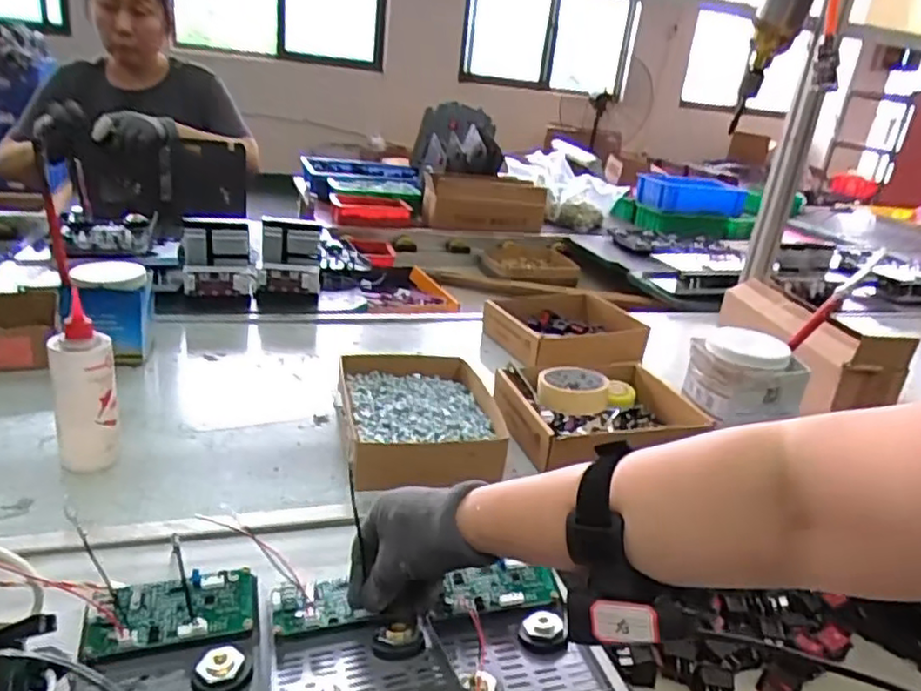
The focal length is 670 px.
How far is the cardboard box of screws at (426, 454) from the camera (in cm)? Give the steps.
Endpoints: (340, 424), (505, 424)
Real span ≈ 19.2 cm
Span in pixels = 505 − 340 = 165 px
Depth = focal length × real span ÷ span in pixels = 670 × 19.2 ÷ 165 = 78.0 cm
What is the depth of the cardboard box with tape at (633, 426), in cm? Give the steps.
Endpoints: (495, 373), (715, 425)
Real span ≈ 28.3 cm
Span in pixels = √((715 − 495)² + (425 − 373)²) = 226 px
Depth = focal length × real span ÷ span in pixels = 670 × 28.3 ÷ 226 = 83.9 cm
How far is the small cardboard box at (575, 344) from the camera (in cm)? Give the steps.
Endpoints: (483, 334), (649, 328)
Real span ≈ 27.2 cm
Span in pixels = √((649 − 483)² + (334 − 328)²) = 166 px
Depth = focal length × real span ÷ span in pixels = 670 × 27.2 ÷ 166 = 109.8 cm
